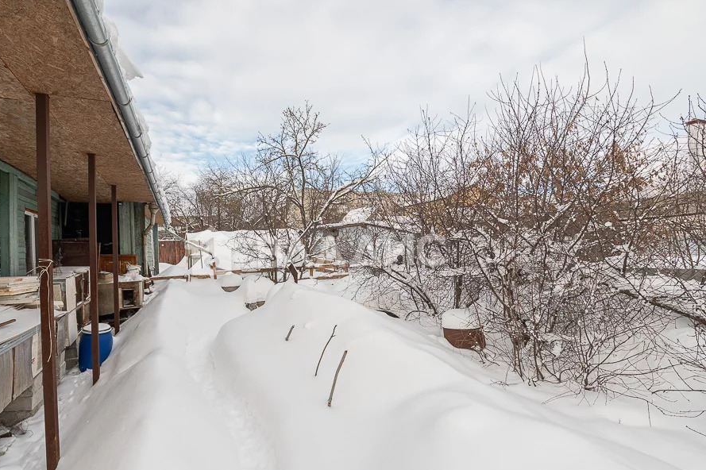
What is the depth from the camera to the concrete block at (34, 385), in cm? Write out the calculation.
Edge pixels: (14, 399), (42, 373)
Real span across the view ≈ 42.6 cm
Span in pixels = √((42 − 14)² + (399 − 373)²) = 38 px
Focal length ≈ 350 px
Distance from the camera = focal length × real span / span in pixels = 350 × 42.6 / 38 = 392.4 cm
